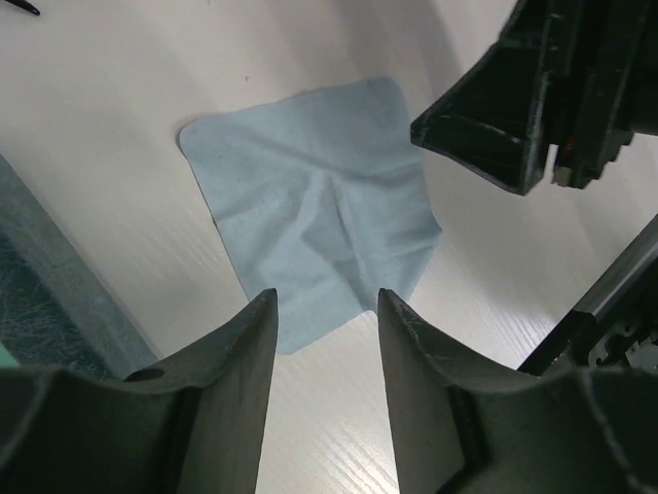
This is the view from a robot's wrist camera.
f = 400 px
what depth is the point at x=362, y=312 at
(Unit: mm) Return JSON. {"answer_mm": 241}
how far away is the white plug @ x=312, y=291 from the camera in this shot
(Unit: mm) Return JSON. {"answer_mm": null}
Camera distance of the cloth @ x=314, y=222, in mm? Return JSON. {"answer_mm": 224}
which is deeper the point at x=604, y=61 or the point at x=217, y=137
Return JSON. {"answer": "point at x=217, y=137"}
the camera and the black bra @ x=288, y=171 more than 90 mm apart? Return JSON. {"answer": null}
